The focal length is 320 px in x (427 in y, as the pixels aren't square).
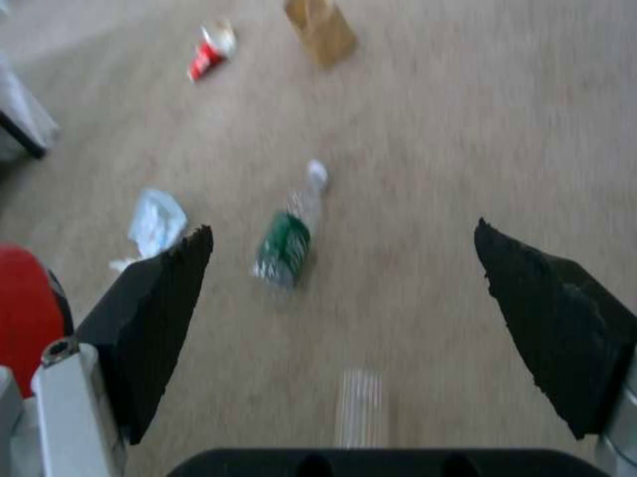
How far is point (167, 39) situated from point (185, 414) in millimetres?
963

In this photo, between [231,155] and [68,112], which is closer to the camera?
[231,155]

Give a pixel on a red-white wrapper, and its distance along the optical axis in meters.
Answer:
[211,50], 0.807 meters

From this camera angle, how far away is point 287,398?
38.5cm

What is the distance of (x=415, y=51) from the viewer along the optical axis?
586mm

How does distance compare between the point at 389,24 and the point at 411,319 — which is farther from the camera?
the point at 389,24

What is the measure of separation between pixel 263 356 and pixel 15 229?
31.69 inches

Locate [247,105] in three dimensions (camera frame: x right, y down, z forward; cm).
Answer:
(-15.7, -22.0, 69.9)

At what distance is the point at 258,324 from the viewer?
44.4 cm

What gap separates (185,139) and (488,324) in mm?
658

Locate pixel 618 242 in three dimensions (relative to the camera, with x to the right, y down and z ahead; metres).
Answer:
(0.313, 0.001, 0.337)

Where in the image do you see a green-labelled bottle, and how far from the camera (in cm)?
(285, 242), 41.8 cm

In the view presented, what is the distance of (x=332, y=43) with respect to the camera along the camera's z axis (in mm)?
627

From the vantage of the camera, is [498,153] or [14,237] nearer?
[498,153]

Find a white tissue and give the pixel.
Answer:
(156,221)

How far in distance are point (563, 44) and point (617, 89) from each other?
99 mm

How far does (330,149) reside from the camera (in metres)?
0.55

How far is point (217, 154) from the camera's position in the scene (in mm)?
656

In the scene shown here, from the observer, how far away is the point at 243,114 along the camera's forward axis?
0.69 metres

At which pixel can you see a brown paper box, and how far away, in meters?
(322, 26), 0.604 meters

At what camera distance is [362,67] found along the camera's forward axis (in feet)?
2.03
